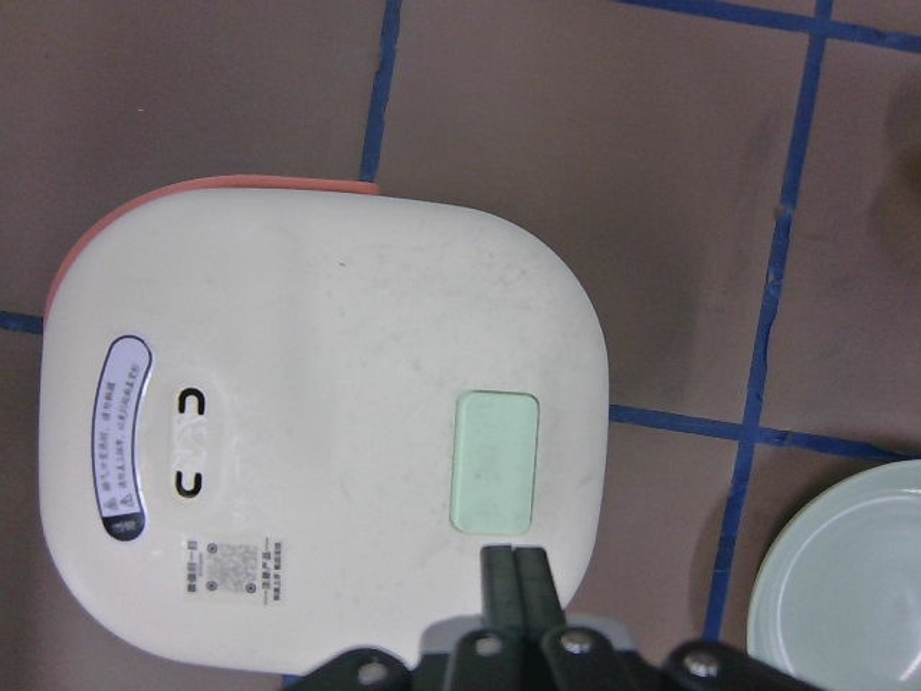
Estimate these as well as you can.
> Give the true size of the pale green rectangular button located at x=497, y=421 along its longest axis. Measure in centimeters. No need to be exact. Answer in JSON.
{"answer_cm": 4}
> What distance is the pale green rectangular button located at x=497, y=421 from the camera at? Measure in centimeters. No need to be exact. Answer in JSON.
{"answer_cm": 20}
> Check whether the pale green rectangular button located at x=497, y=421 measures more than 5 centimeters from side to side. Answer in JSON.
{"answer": false}
